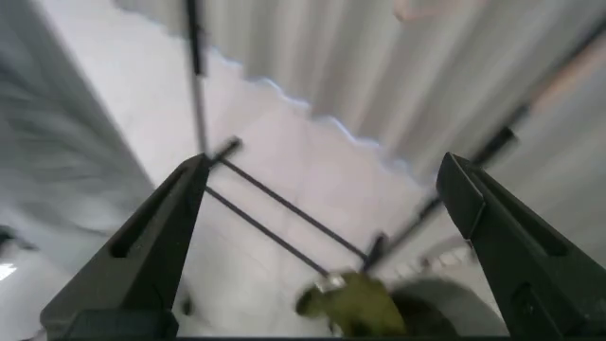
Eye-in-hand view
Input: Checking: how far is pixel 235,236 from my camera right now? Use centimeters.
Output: 108.0
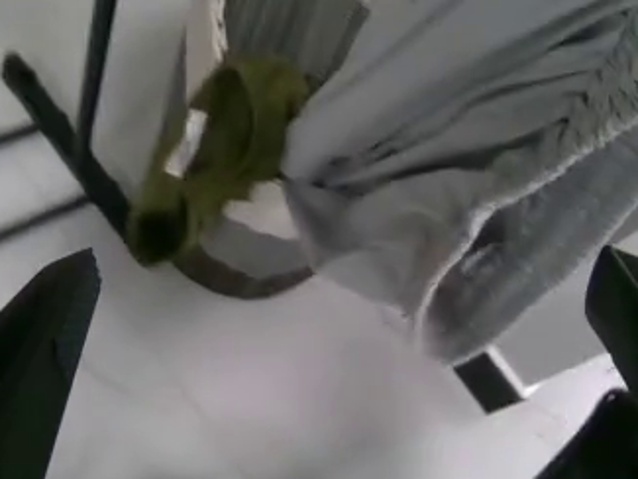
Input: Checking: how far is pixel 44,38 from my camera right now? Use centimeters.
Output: 107.2
